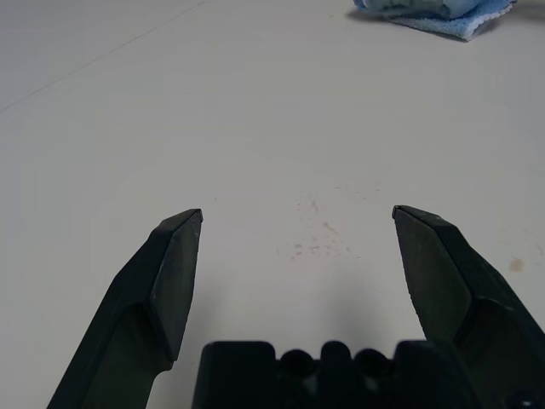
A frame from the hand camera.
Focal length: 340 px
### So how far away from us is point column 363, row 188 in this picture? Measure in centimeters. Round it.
roughly 24 centimeters

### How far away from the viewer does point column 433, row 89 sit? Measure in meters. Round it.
roughly 0.32 meters

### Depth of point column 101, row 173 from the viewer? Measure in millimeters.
roughly 264 millimeters

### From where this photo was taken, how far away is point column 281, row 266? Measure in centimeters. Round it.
roughly 20 centimeters

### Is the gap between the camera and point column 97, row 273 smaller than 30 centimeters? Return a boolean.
true

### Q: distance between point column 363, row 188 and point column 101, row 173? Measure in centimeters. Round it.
roughly 20 centimeters

